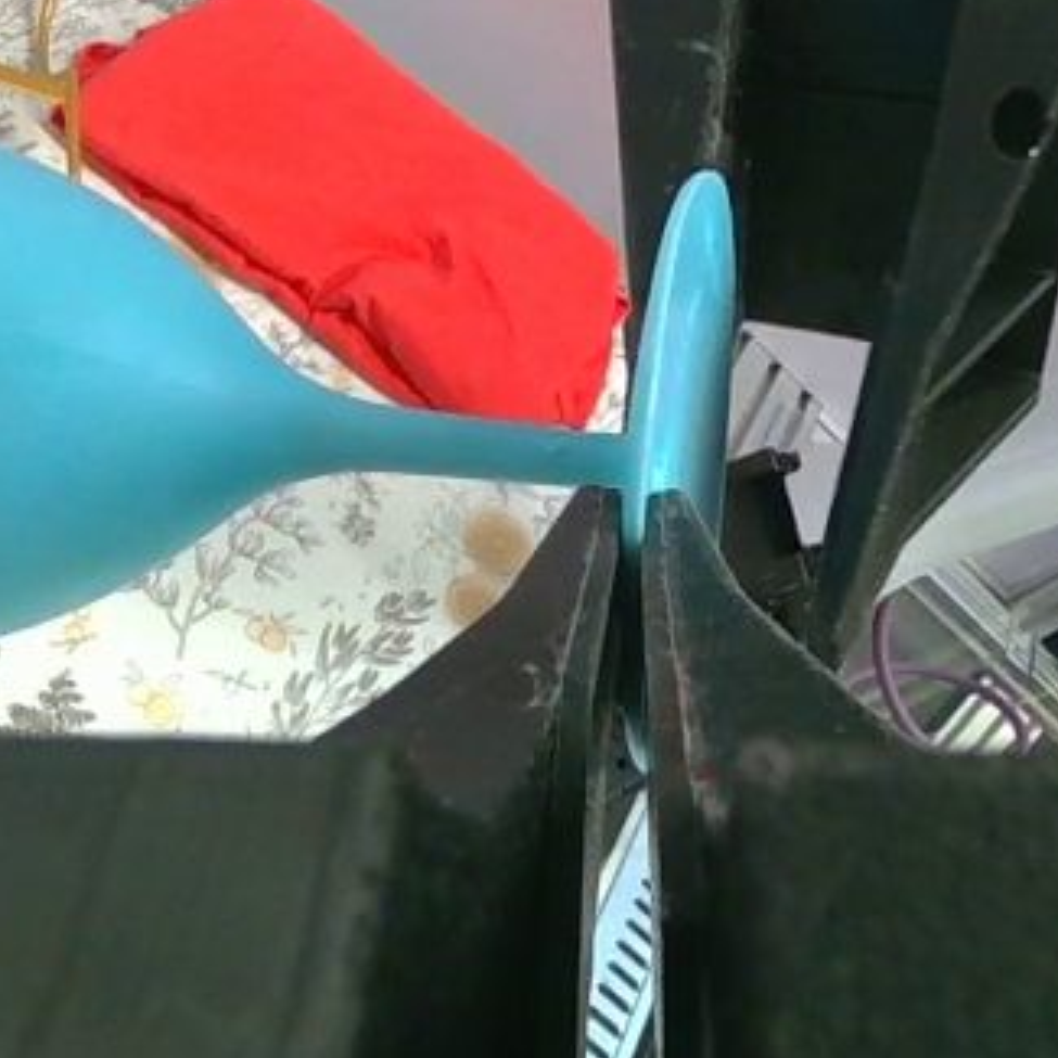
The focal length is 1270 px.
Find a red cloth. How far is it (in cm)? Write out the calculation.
Position in the image: (252, 122)
Endpoints: (142, 34), (596, 393)
Apparent size = √((596 - 142)² + (393 - 34)²) = 579 px
True size ≈ 30.6 cm
Distance from the camera = focal length · true size / apparent size = 1270 · 30.6 / 579 = 67.1 cm
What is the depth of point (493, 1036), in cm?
5.5
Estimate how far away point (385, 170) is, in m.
0.694
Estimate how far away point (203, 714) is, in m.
0.489
